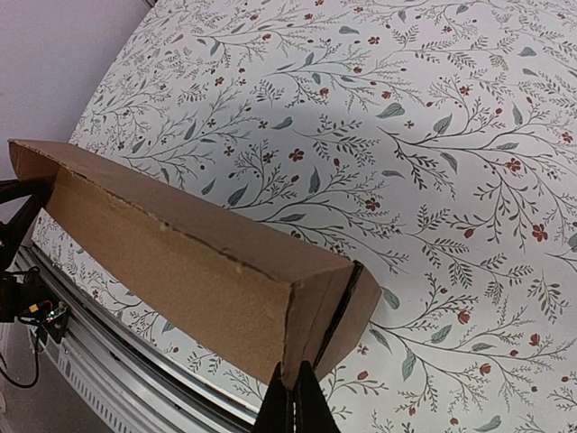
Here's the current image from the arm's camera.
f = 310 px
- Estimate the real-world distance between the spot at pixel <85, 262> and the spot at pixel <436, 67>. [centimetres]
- Straight line: 58.9 centimetres.
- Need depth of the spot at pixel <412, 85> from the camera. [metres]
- Looks like 0.325 metres.
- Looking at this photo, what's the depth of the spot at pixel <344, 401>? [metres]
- Its depth is about 0.253 metres.
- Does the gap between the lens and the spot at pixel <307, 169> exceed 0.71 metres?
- Nope.
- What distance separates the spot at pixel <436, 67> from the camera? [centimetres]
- It's roughly 32.1 centimetres from the lens.
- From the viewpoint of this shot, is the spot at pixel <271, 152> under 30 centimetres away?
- Nope.
